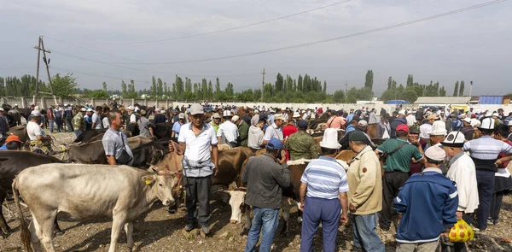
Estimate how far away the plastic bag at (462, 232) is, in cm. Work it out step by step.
Endpoints: (448, 234), (474, 234)
Physical span ≈ 31.2 cm
Span in the image = 474 − 448 = 26 px
Focal length ≈ 280 px
Depth = focal length × physical span / span in the image = 280 × 31.2 / 26 = 336.0 cm
